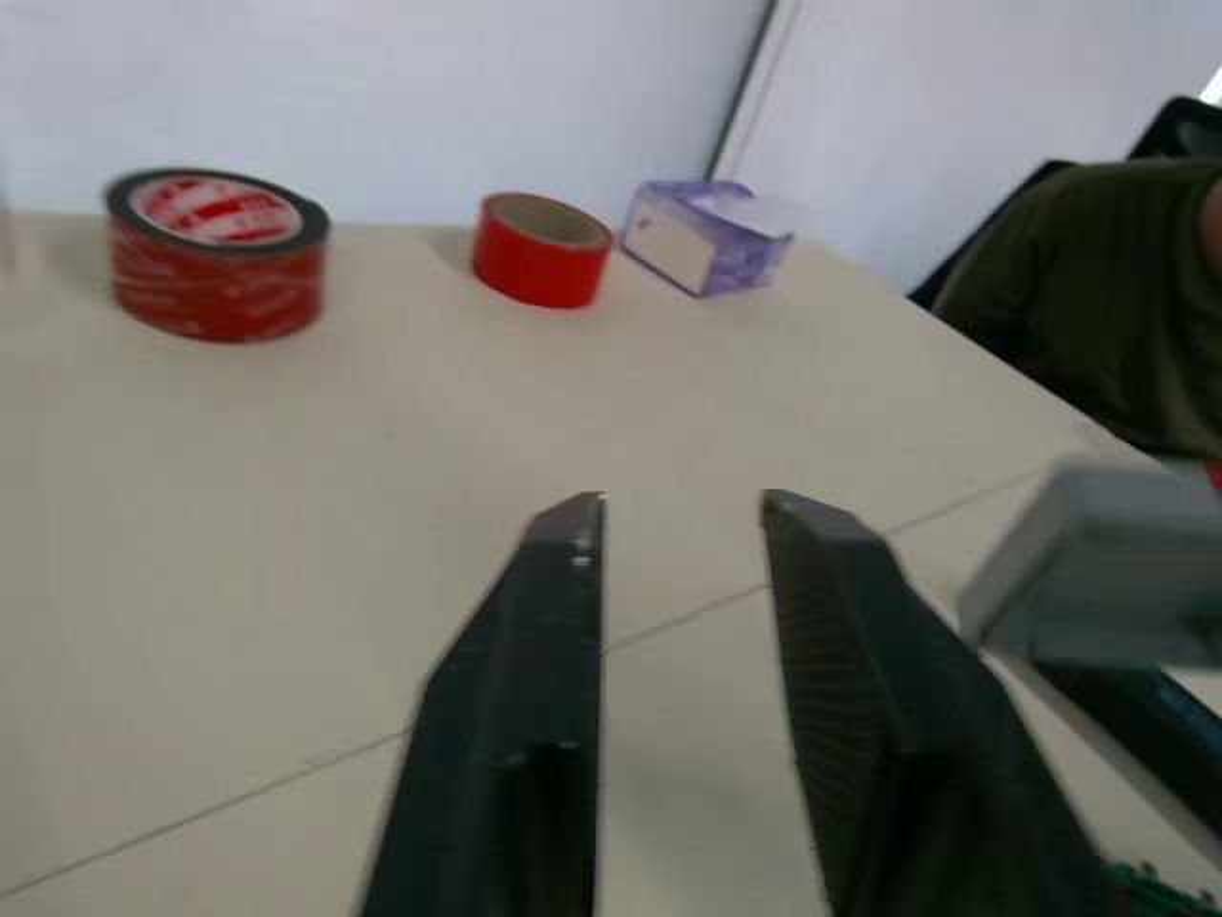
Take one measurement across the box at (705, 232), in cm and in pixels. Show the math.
True size ~ 13.7 cm
Edges: (639, 195), (775, 272)
Size in pixels = sqrt((775 - 639)**2 + (272 - 195)**2) = 156 px
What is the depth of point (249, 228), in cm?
40.8
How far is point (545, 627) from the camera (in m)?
0.068
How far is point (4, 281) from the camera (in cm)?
36.4
